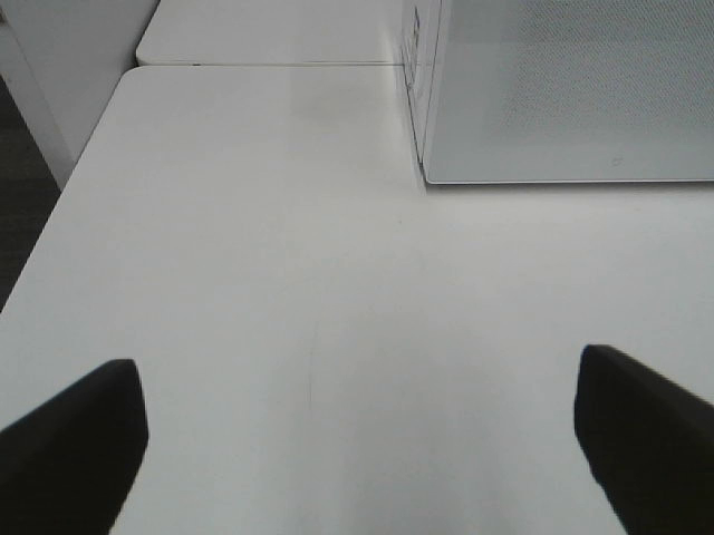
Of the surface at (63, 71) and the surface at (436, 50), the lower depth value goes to the surface at (436, 50).
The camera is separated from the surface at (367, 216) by 0.532 meters.
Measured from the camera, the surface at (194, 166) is 0.581 meters away.
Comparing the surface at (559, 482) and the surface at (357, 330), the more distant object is the surface at (357, 330).
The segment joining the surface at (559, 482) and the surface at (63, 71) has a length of 0.576 meters.
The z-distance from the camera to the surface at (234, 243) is 0.507 meters.
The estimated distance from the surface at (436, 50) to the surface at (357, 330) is 0.237 meters.
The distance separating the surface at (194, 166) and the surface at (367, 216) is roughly 0.196 meters.
